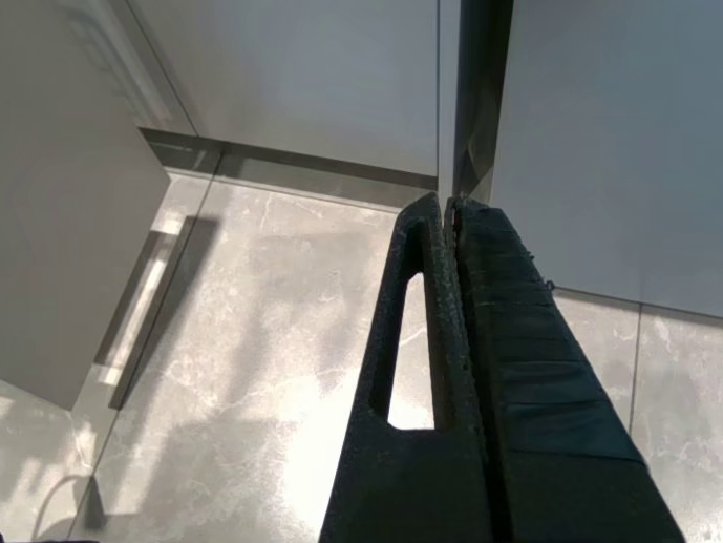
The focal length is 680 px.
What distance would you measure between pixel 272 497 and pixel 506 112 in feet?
1.672

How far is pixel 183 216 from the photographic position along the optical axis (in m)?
0.951

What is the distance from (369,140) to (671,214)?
344 mm

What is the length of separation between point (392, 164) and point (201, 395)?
1.214 ft

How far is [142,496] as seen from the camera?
813 mm

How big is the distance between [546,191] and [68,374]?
545mm

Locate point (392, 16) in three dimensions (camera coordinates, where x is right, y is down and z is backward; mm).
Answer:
(28, -232, -601)

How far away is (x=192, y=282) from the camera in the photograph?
35.92 inches

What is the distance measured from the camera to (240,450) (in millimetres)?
819

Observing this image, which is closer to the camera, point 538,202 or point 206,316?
point 538,202

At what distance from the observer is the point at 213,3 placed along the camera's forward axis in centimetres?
64.6

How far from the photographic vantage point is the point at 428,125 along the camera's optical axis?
73.9 cm

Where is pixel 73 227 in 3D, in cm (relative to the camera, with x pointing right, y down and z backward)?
(-29.6, -4.7, -70.7)

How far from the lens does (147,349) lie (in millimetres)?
883

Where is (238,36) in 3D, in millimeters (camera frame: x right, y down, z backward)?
(-124, -239, -678)

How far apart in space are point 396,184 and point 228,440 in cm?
39.6

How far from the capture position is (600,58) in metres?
0.475

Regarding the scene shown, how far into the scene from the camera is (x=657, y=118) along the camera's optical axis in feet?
1.695

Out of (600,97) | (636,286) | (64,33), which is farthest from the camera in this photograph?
(636,286)

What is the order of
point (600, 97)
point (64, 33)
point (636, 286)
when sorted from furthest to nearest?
point (636, 286)
point (64, 33)
point (600, 97)

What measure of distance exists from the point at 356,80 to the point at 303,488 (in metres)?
0.464

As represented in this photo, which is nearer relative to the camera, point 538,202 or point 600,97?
point 600,97

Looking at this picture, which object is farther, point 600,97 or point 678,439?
point 678,439
